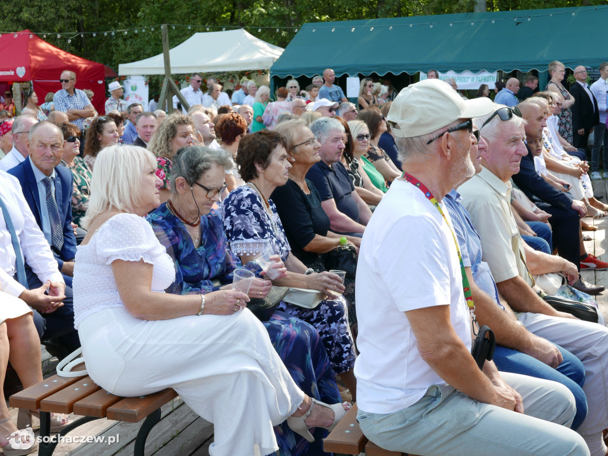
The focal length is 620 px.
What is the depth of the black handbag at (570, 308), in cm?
332.8
